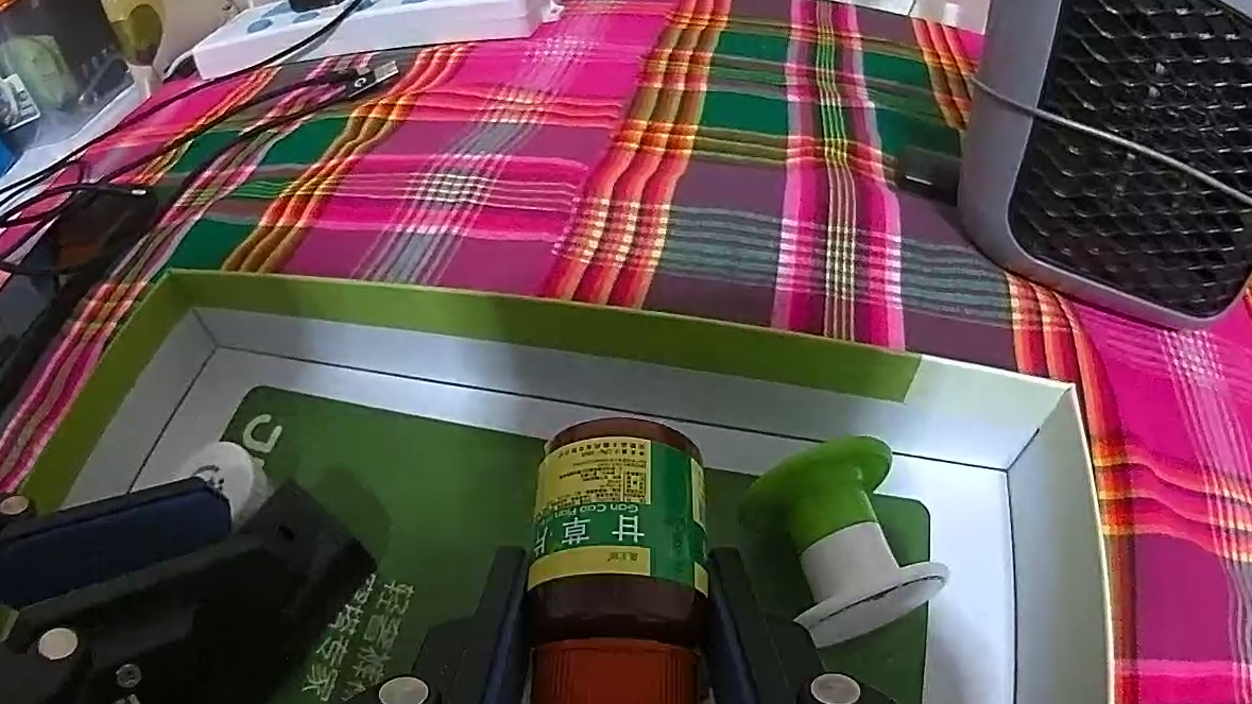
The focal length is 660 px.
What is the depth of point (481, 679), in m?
0.082
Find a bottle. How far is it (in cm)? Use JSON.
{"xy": [617, 580], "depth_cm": 9.7}
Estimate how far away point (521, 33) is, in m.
0.311
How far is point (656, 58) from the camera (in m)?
0.286
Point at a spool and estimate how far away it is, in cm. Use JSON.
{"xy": [812, 494], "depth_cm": 11.4}
